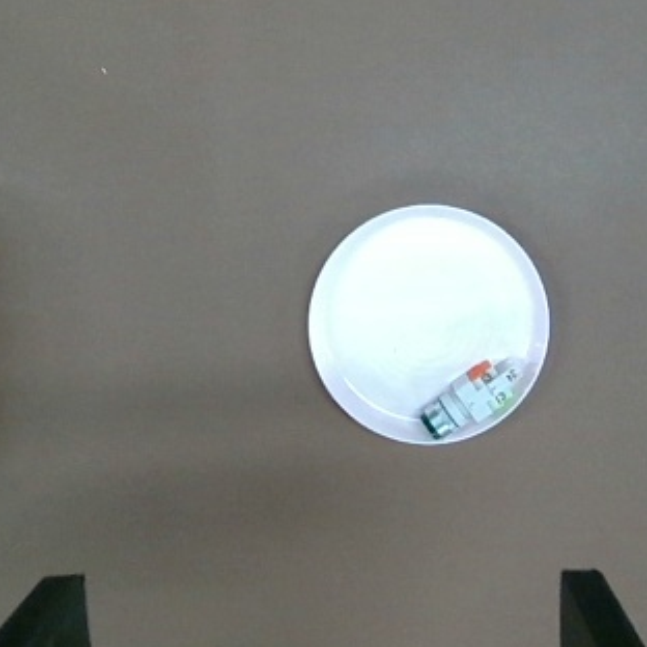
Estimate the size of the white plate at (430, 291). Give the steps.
Actual size ≈ 18.4 cm
Edge pixels: (310, 324), (548, 324)
Apparent size = 548 - 310 = 238 px
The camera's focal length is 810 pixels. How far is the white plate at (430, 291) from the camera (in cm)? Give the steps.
Depth = focal length · actual size / apparent size = 810 · 18.4 / 238 = 62.6 cm
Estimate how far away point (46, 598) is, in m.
0.14
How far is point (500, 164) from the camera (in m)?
0.62
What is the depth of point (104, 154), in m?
0.63
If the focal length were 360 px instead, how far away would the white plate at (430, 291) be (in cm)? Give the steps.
Depth = focal length · actual size / apparent size = 360 · 18.4 / 238 = 27.8 cm
